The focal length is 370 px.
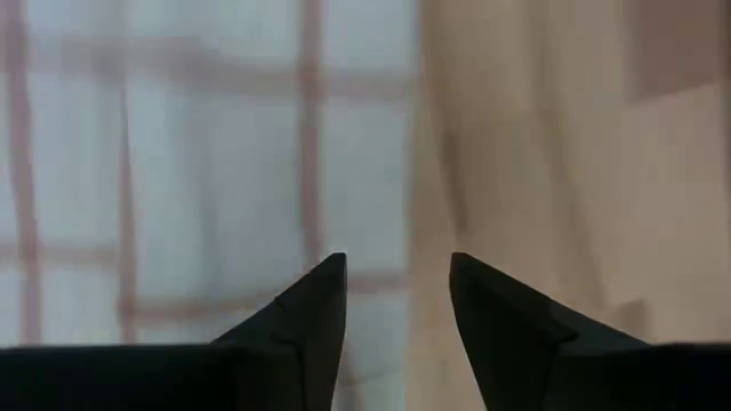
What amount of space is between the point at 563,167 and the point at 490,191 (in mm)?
36

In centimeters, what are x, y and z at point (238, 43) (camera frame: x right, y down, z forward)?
(-4.7, -6.0, 13.2)

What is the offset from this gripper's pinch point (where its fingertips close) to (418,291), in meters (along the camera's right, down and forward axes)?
(0.011, 0.017, 0.050)

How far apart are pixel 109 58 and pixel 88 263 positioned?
0.07 m

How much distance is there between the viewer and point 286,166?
14.2cm

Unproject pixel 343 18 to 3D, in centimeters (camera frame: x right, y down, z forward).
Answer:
(-0.9, -7.1, 13.7)

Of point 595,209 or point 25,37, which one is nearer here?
point 25,37

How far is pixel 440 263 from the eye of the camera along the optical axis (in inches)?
6.28

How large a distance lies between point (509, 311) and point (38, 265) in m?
0.16

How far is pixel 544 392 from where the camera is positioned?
61 millimetres

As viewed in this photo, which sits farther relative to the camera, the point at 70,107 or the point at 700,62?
the point at 700,62

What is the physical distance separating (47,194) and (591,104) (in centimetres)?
21.7

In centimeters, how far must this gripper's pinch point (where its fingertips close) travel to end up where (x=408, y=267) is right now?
4.8

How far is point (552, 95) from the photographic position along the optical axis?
15.6cm

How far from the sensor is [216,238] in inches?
5.59

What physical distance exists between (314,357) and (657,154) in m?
0.18

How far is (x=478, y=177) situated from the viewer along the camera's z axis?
156 mm

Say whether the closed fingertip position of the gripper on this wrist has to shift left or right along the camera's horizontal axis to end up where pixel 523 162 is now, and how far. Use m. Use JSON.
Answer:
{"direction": "right", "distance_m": 0.057}

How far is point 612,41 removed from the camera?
157mm

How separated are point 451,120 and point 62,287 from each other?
0.529 ft

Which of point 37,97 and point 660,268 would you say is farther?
point 660,268

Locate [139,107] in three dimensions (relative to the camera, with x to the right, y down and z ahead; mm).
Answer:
(-81, -36, 130)

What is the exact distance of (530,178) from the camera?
6.31 inches

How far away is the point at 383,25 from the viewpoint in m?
0.14

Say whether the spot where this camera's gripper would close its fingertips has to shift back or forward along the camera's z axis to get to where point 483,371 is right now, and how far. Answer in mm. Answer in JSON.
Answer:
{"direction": "back", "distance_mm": 26}
